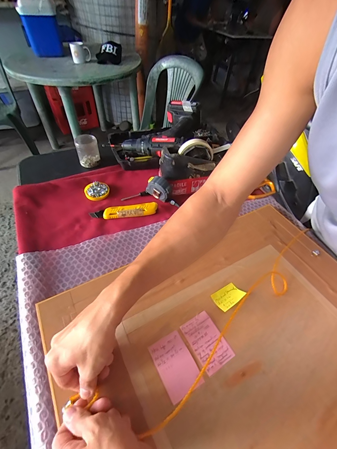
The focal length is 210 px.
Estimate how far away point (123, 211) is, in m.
0.504
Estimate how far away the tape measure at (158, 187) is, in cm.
53.3
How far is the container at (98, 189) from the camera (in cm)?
54.9
